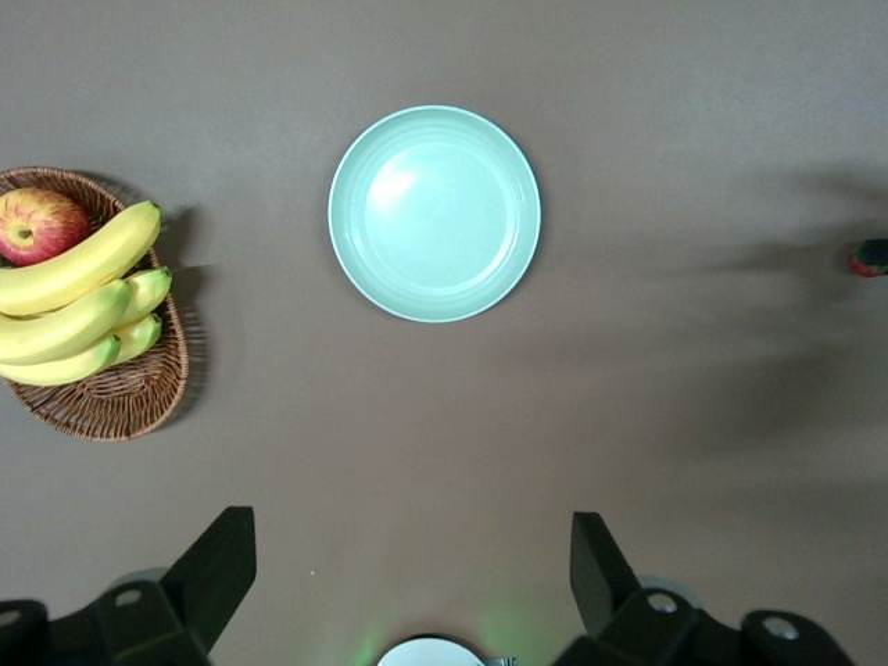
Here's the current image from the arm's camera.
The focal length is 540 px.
Edge to edge, how wide is the pale mint-green plate located at (x=434, y=212)? Answer in a sentence.
Answer: Width-wise, the pale mint-green plate located at (x=434, y=212) comes in at 199 mm.
How far does the brown wicker basket located at (x=120, y=410) lie from the point of view of this shot? Answer in a sentence.
Answer: The brown wicker basket located at (x=120, y=410) sits 577 mm from the camera.
What depth would a depth sensor at the camera report for the pale mint-green plate located at (x=434, y=212)? Answer in a sentence.
Answer: Relative to the camera, the pale mint-green plate located at (x=434, y=212) sits at a depth of 519 mm.
Could you work out the distance between the brown wicker basket located at (x=120, y=410) and the pale mint-green plate located at (x=434, y=212)? Answer in a sentence.
Answer: The pale mint-green plate located at (x=434, y=212) lies at a distance from the brown wicker basket located at (x=120, y=410) of about 399 mm.
